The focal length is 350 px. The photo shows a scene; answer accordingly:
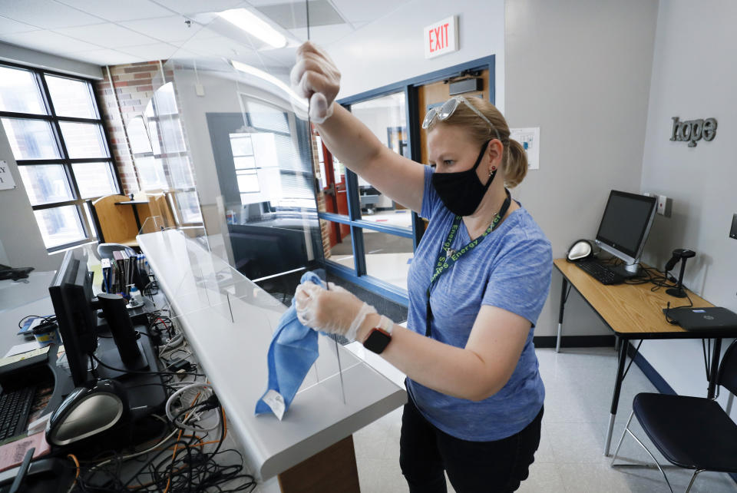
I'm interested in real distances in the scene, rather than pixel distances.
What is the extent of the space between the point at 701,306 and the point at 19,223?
575 cm

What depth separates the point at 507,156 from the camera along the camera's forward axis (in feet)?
2.83

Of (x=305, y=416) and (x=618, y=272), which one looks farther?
(x=618, y=272)

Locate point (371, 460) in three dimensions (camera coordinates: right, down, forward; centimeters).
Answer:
(1, 108, 174)

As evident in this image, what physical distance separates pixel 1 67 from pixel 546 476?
5940mm

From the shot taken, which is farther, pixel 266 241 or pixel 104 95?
pixel 104 95

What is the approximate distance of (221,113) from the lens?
2.64ft

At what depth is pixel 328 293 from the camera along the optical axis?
595mm

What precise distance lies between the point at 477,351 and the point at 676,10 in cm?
240

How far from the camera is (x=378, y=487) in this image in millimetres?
1593

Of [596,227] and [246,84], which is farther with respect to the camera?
[596,227]

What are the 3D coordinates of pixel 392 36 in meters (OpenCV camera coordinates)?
(0.20, -1.76, 2.89)

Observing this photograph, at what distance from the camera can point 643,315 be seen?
63.7 inches

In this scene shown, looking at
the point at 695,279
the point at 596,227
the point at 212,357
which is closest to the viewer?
the point at 212,357

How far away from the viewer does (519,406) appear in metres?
0.84

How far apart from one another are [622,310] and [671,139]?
41.0 inches

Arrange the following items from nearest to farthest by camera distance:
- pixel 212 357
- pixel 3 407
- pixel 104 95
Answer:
pixel 212 357 < pixel 3 407 < pixel 104 95

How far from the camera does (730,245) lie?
1565mm

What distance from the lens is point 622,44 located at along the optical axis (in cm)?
207

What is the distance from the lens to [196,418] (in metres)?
1.09

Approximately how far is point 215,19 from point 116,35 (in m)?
3.69

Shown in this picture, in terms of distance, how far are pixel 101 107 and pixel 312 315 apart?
5723mm

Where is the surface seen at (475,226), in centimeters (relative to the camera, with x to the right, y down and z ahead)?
(27, -5, 86)
